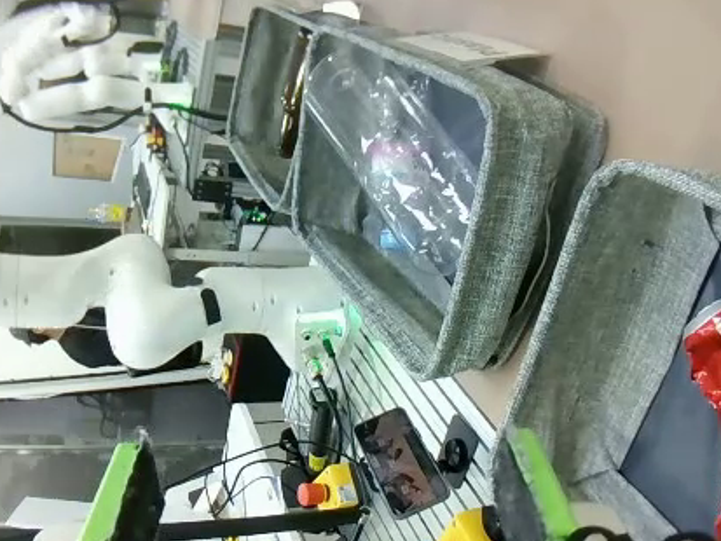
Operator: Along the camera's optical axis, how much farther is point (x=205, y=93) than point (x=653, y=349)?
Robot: ~1.99 meters
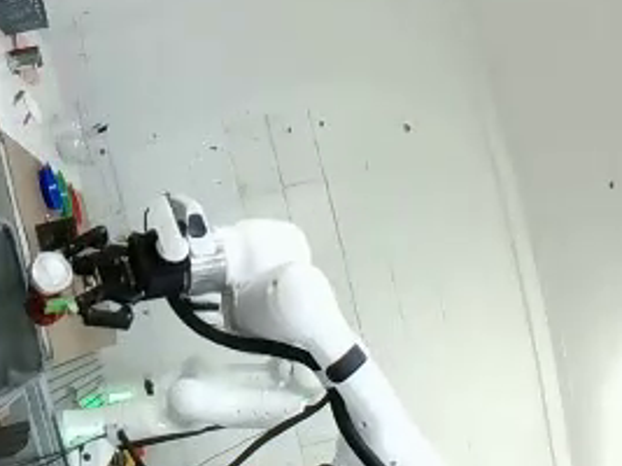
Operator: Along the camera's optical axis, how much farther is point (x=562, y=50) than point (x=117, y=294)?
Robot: ~1.99 meters
